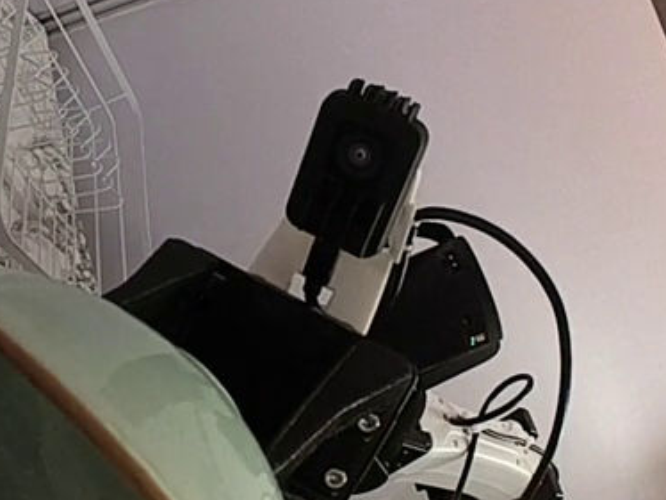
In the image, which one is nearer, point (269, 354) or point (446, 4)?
point (269, 354)

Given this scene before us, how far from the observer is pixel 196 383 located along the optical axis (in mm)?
90

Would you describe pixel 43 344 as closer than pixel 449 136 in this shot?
Yes

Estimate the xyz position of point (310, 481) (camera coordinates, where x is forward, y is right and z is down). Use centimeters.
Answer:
(17.7, -0.6, 7.2)

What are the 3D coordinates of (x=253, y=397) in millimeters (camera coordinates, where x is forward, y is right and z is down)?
(183, -24, 46)

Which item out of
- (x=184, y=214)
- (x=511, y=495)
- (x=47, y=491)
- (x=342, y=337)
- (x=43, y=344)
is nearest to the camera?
(x=43, y=344)

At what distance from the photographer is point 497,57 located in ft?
2.724

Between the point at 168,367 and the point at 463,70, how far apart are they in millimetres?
819

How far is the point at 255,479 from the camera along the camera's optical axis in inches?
3.32

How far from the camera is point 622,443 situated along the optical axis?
2.619 feet

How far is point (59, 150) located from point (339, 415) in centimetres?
70.2

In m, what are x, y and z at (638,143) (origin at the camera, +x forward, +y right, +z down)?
(0.827, 0.466, -0.158)

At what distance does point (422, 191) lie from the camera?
81.9 cm

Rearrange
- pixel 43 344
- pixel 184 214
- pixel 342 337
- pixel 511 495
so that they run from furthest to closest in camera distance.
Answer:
pixel 184 214 → pixel 511 495 → pixel 342 337 → pixel 43 344

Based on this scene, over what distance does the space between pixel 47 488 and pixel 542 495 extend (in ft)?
1.433

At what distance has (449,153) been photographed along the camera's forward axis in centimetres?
82.1

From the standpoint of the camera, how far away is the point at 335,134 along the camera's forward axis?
0.194m

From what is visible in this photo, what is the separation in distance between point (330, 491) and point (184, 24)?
0.795 metres

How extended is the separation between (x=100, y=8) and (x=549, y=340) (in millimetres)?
816

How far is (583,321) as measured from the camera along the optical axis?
0.809m

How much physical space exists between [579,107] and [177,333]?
0.798 meters

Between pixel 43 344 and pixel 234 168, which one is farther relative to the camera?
pixel 234 168

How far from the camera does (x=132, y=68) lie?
32.25 inches
